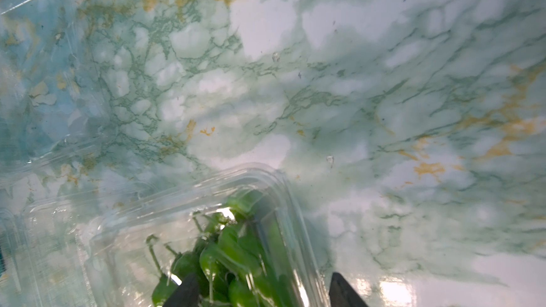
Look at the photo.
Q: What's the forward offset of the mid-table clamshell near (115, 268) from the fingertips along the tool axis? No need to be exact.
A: 8 centimeters in the pointing direction.
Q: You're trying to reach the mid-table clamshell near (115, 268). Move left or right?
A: Left, as far as I can tell.
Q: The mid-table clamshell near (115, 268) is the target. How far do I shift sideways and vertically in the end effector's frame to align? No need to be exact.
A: It's 15 centimeters left and 10 centimeters down in the gripper's frame.
